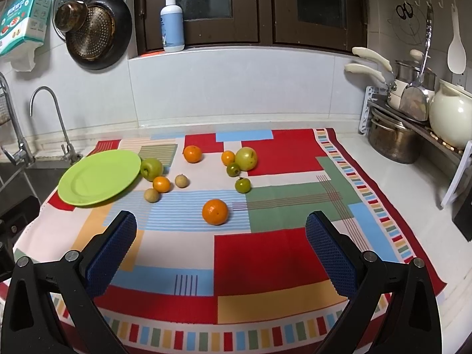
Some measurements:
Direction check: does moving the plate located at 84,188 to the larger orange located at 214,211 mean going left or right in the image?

Right

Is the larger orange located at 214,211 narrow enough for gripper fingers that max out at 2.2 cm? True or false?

False

